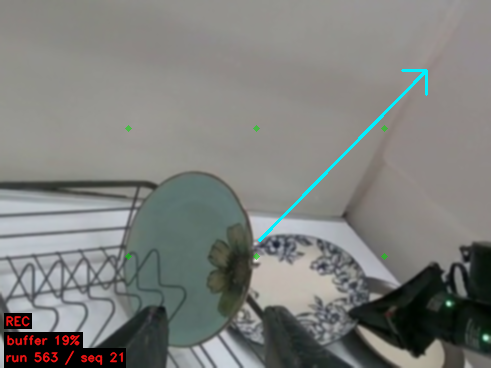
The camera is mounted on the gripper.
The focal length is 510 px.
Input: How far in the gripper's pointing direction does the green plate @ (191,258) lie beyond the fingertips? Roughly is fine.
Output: 281 mm
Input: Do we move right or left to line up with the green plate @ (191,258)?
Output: Left
